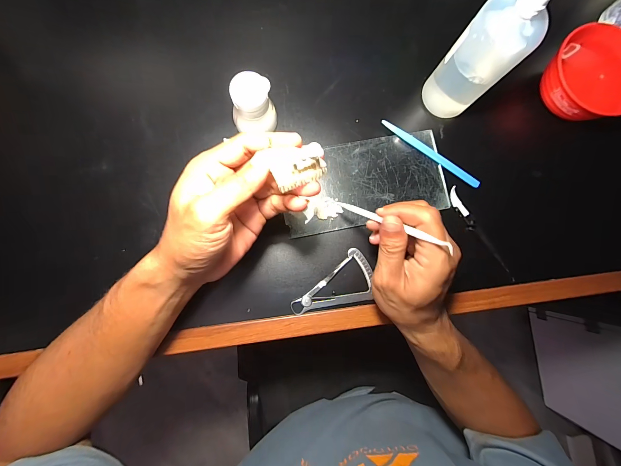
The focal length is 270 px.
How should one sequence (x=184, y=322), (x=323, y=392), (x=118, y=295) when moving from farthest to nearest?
(x=323, y=392) > (x=184, y=322) > (x=118, y=295)

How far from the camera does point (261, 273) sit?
12.45 inches

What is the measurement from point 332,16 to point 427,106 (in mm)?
174

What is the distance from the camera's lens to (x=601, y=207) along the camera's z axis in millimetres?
542

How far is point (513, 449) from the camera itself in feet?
0.953

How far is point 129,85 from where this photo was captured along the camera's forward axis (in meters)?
0.334

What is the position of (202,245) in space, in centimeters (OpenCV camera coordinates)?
(-7.6, 0.9, 19.4)

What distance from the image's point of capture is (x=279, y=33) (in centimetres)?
35.0

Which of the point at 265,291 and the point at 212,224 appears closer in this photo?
the point at 212,224

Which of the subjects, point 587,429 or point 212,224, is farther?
point 587,429

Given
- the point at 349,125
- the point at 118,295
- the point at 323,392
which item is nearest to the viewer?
the point at 118,295

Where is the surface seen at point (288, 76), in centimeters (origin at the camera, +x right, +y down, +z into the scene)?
(-2.8, -19.3, 34.0)

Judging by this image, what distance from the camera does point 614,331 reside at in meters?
0.777

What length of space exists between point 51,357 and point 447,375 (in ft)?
1.241

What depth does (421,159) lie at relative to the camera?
0.338 meters

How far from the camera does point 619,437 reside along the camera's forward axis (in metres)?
0.790

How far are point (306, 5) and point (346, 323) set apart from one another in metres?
0.409

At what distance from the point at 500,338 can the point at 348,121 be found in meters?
1.186

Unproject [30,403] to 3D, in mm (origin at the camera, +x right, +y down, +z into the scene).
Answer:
(-227, 139, 223)

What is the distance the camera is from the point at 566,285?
329mm

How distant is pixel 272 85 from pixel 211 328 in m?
0.294

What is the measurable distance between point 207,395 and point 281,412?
0.650 meters

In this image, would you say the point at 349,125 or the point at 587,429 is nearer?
the point at 349,125
